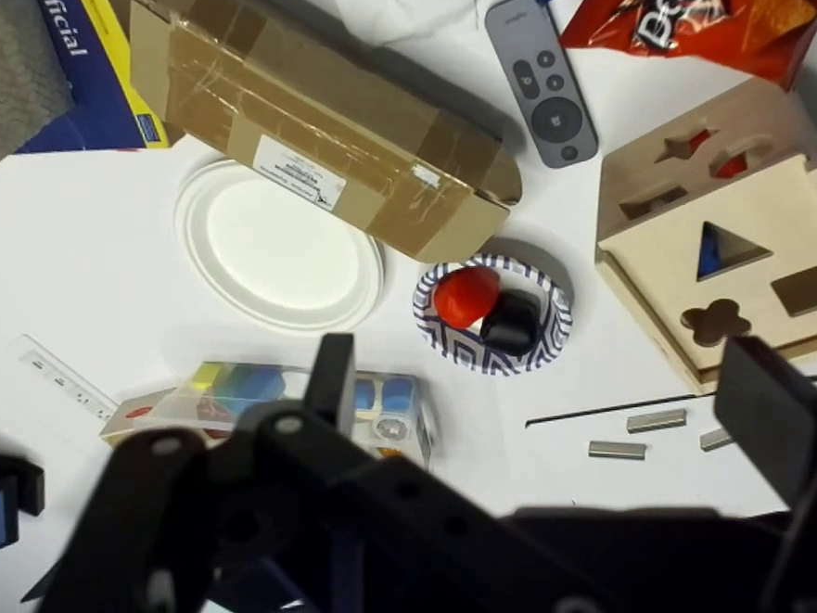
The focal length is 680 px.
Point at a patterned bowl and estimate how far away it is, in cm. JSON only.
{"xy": [448, 339], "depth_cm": 68.4}
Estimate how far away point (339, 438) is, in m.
0.11
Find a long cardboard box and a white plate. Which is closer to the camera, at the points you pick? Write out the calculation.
Long cardboard box: at (327, 112), depth ≈ 49.0 cm
White plate: at (281, 242), depth ≈ 69.2 cm
Comparison: 49.0 < 69.2
Closer to the camera: long cardboard box
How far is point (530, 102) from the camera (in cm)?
52.4
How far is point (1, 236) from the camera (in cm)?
79.8
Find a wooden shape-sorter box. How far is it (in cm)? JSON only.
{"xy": [745, 251], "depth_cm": 43.8}
